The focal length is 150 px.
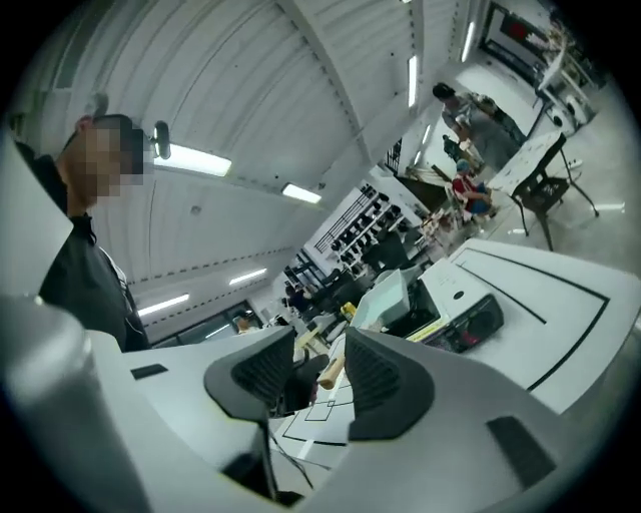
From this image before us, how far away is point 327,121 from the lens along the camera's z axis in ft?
6.42

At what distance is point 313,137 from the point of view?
2.09 m

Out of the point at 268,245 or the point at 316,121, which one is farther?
the point at 268,245

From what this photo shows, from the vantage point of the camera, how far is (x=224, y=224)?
7.422 ft

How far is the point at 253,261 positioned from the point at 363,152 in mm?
3934

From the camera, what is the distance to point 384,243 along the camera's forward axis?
2.13 metres

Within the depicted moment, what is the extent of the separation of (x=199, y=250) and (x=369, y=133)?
4065mm

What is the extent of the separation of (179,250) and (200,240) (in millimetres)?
377

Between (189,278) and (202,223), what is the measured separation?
1.15 m

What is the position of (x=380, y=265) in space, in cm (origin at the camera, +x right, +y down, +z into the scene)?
(135.3, 24.7, 323.2)

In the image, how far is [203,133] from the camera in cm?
104.2

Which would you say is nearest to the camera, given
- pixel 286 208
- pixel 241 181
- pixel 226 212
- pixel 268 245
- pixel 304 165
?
pixel 241 181

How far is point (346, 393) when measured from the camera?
1.015 ft

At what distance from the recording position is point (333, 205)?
4.49 m

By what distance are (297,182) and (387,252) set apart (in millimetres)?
2080

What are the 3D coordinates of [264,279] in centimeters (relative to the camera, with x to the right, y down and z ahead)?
(-160.7, 73.5, 424.4)

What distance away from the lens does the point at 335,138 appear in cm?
238.8

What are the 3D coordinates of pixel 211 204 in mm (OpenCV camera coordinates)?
(-1506, -687, 1789)

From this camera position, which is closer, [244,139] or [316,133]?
[244,139]

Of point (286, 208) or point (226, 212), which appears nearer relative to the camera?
point (226, 212)

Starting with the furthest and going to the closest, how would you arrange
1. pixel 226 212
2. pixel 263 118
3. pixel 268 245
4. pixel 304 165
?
pixel 268 245 > pixel 304 165 > pixel 226 212 > pixel 263 118

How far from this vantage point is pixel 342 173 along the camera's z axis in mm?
3559

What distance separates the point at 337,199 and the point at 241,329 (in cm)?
404.7
